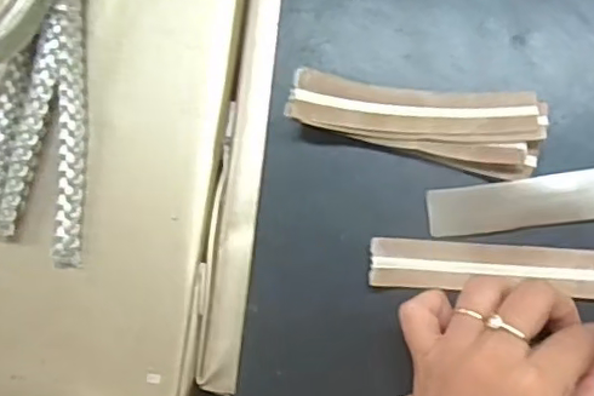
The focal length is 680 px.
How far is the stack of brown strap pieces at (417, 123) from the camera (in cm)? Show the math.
Endpoints: (285, 109), (545, 139)
Physical size ≈ 13.2 cm
Size in pixels = √((545 − 285)² + (139 − 109)²) = 262 px
Depth = focal length × physical size ÷ size in pixels = 680 × 13.2 ÷ 262 = 34.3 cm
